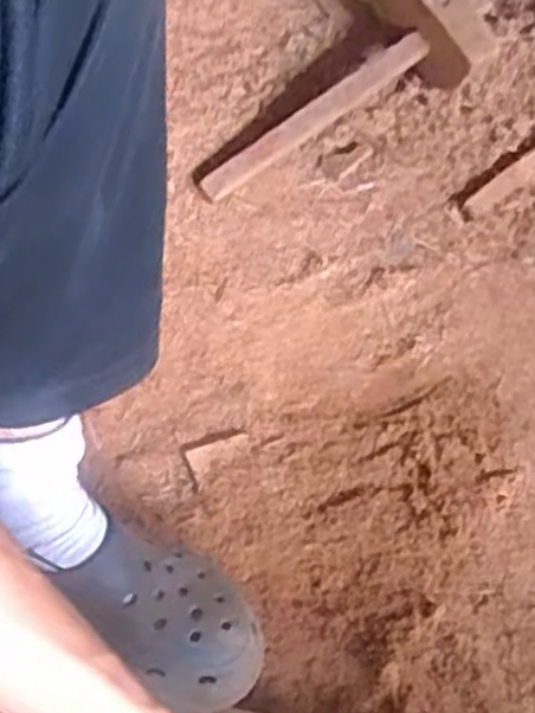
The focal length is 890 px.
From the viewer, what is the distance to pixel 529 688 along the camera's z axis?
0.62 m

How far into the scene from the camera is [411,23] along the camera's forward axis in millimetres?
859

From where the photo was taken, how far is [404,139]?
2.798ft

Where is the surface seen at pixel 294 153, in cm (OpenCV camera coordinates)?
(2.1, -17.4, 82.0)

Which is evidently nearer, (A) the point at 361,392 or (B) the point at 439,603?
(B) the point at 439,603

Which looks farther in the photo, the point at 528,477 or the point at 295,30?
the point at 295,30

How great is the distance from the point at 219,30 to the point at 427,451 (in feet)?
1.48

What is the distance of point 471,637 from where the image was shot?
637mm

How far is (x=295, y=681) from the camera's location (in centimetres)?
61.7

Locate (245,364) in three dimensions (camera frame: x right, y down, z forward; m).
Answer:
(-0.018, 0.008, 0.738)

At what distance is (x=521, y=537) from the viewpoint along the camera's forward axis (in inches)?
27.14

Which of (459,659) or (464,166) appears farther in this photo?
(464,166)

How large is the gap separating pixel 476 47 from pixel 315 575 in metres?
0.48

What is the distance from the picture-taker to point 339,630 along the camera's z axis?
0.63 m

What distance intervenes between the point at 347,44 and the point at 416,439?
39.4 centimetres

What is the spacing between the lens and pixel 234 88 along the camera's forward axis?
0.85 meters

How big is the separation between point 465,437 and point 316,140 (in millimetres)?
300

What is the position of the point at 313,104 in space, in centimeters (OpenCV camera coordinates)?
(3.8, -21.7, 83.3)

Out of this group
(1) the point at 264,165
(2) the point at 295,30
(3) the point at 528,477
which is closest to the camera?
(3) the point at 528,477

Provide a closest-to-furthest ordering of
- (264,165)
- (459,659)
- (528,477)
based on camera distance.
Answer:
(459,659)
(528,477)
(264,165)

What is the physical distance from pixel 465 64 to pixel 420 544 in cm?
43.6

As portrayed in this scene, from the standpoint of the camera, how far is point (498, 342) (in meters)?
0.77
